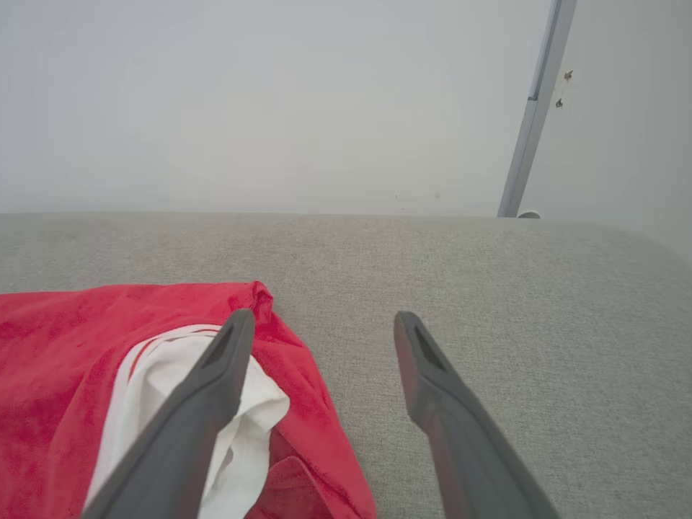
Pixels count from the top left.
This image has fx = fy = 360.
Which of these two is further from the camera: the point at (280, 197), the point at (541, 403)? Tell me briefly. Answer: The farther one is the point at (280, 197).
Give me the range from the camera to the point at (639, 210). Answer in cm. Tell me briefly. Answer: 68.2 centimeters from the camera.
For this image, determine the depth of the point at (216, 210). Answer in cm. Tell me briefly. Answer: 62.9 centimeters or so.
